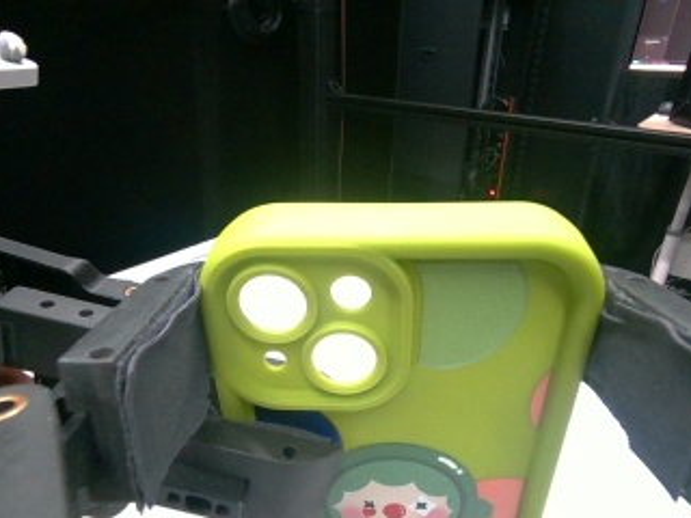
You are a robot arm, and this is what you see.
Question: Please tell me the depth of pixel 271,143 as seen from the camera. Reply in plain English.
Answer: It's roughly 54.0 inches from the lens.

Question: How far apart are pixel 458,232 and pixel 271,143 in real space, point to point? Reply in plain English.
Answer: The distance is about 53.0 inches.

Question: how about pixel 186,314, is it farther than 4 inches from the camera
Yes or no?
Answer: no

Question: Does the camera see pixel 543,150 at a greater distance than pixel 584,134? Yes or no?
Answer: yes

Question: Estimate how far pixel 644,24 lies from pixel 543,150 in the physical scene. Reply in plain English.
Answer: Around 19.4 inches.

